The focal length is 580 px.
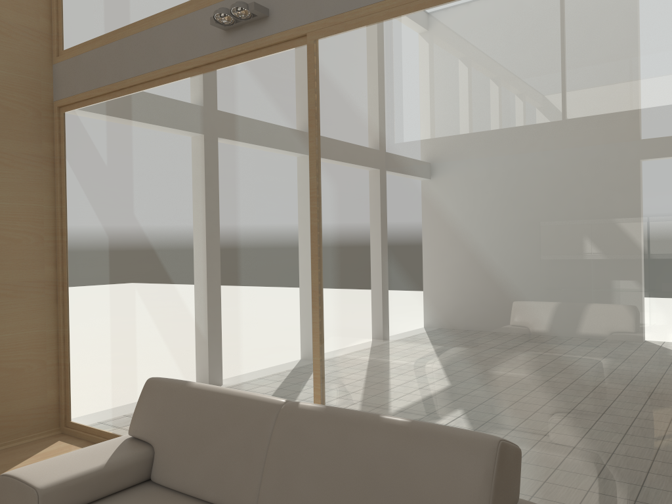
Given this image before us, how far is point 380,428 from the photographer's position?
6.68 feet

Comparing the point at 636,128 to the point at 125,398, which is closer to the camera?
the point at 636,128

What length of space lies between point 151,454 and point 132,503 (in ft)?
0.86

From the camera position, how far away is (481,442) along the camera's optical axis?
1.84m

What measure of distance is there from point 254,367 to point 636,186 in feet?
7.53

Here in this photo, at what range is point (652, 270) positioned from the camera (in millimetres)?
2255

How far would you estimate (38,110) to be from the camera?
15.2ft

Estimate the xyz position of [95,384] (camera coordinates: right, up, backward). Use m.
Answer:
(-1.86, -1.02, -4.50)

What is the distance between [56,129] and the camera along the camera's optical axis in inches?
186

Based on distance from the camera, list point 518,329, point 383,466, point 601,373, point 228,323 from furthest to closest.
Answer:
point 228,323 → point 518,329 → point 601,373 → point 383,466

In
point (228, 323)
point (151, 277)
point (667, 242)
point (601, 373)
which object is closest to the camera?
point (667, 242)

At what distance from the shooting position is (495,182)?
103 inches

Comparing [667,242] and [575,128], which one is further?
[575,128]

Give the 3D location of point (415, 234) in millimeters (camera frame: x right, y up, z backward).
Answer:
(387, 85, -2852)

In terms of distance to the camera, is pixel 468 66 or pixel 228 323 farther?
pixel 228 323

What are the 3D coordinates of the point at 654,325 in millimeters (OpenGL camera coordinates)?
(1234, -286, -2254)

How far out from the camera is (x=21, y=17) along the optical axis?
179 inches

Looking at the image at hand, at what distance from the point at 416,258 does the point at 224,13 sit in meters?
1.83

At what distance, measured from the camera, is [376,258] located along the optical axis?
2981mm

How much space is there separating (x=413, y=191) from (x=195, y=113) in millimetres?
1706

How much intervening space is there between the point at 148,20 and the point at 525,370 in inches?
133

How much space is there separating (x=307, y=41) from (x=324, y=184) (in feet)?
2.65

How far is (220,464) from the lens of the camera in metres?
2.35
